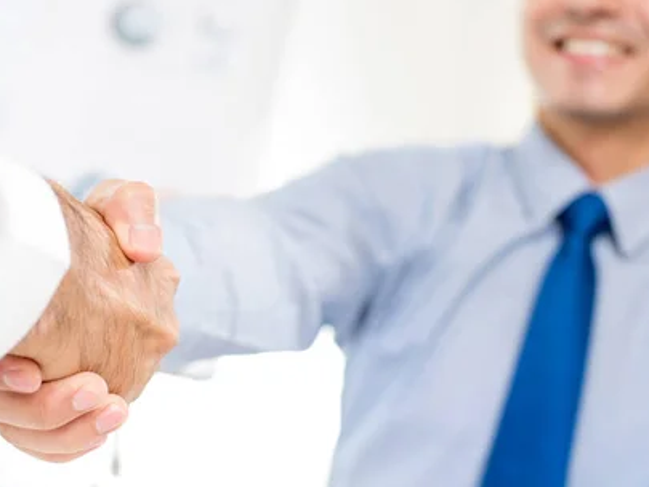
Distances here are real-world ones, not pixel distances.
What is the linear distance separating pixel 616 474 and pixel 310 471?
0.51 meters

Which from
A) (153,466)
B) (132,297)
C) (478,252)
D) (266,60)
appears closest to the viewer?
(132,297)

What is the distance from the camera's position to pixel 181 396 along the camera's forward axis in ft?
4.47

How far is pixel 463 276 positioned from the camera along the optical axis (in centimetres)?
107

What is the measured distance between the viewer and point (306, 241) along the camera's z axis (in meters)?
1.01

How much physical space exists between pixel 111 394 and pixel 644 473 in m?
0.58

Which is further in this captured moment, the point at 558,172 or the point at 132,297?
the point at 558,172

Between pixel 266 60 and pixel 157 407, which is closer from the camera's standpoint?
pixel 157 407

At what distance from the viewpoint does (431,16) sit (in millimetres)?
1738

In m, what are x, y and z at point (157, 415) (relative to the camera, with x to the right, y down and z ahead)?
(-0.23, 0.24, 1.33)

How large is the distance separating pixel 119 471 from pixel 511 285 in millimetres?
574

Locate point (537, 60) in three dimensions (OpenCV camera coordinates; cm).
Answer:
(26, -23, 123)

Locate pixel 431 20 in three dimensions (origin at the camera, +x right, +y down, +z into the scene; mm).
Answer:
(189, -394, 1739)

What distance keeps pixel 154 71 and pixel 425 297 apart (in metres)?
0.72

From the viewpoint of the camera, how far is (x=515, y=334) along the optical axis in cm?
104

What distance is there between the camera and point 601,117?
114 centimetres

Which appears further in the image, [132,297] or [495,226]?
[495,226]

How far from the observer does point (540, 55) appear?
122 cm

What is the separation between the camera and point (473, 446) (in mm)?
982

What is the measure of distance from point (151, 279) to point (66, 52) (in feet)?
3.21

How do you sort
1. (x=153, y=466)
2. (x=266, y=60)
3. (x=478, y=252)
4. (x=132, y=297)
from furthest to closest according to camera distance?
1. (x=266, y=60)
2. (x=153, y=466)
3. (x=478, y=252)
4. (x=132, y=297)

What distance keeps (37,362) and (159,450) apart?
815 mm

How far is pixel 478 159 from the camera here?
118 centimetres
